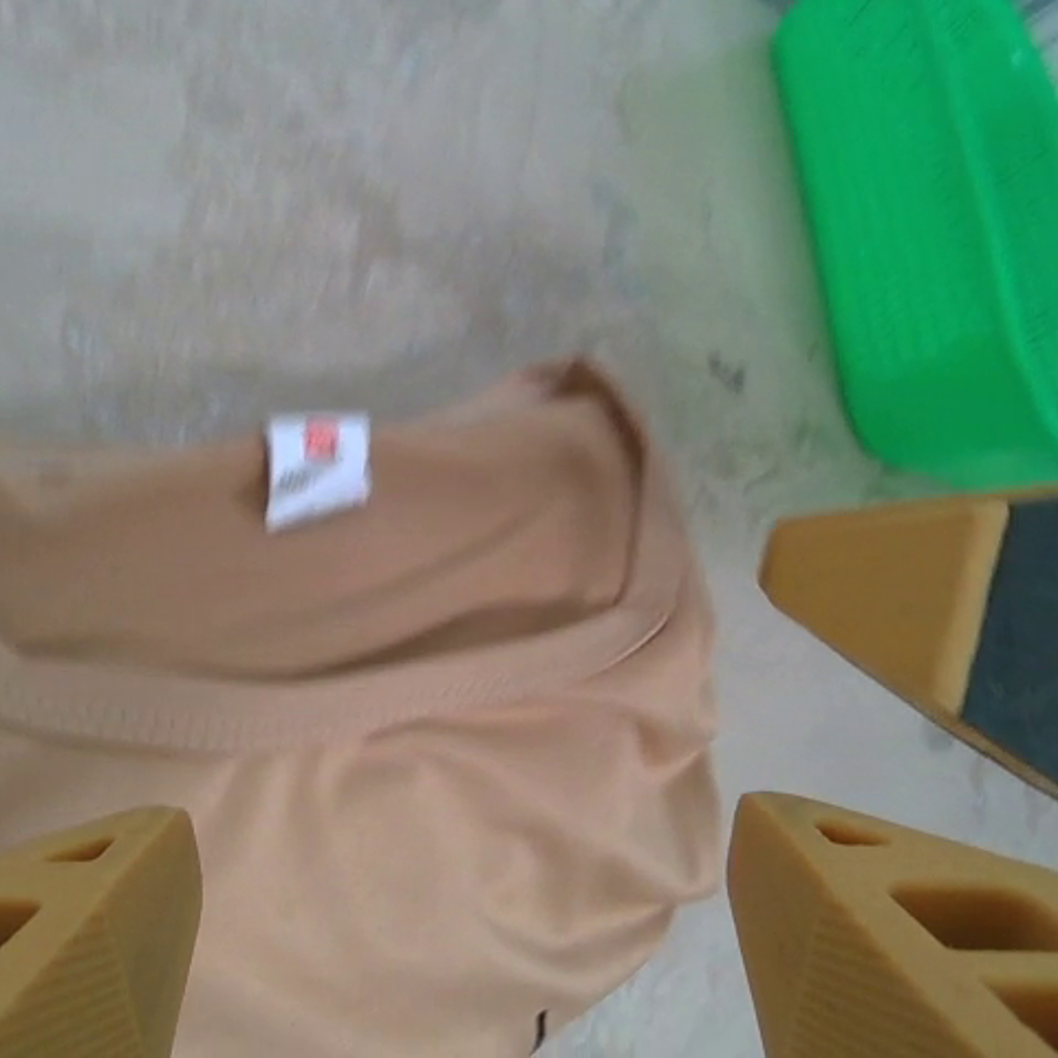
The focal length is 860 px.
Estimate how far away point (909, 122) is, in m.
0.442
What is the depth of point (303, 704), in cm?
18.8
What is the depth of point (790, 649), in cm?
37.7
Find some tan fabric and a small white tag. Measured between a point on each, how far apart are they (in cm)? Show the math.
Tan fabric: at (422, 710), depth ~ 20.2 cm
Small white tag: at (318, 452), depth ~ 19.7 cm
Difference in the image plane ~ 6.4 cm
Depth difference = 20.2 - 19.7 = 0.5 cm
Distance = sqrt(difference in the image plane**2 + depth difference**2) = sqrt(6.4**2 + 0.5**2) = 6.4 cm
